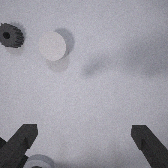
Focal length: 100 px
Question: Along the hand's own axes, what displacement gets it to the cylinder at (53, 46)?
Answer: 2.3 inches to the left, 3.7 inches up, 4.2 inches forward

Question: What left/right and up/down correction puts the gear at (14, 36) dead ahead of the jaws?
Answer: 5.4 inches to the left, 4.5 inches up

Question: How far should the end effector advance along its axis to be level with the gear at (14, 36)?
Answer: 4.6 inches

